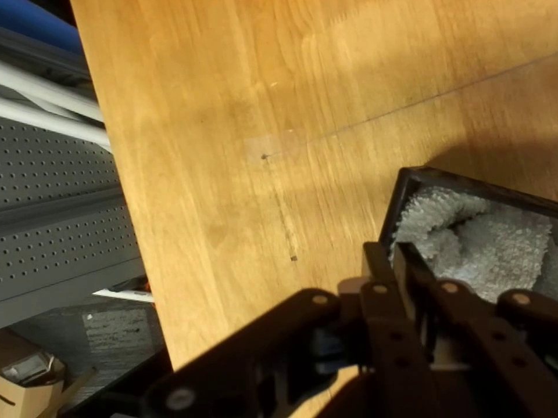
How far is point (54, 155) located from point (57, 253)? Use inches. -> approximately 8.7 inches
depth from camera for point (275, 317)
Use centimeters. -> approximately 11.2 centimeters
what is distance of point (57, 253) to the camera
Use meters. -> approximately 0.988 meters
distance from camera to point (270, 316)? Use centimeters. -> approximately 11.2 centimeters
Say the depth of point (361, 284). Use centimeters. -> approximately 13.9 centimeters
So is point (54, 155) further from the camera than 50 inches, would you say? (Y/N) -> N
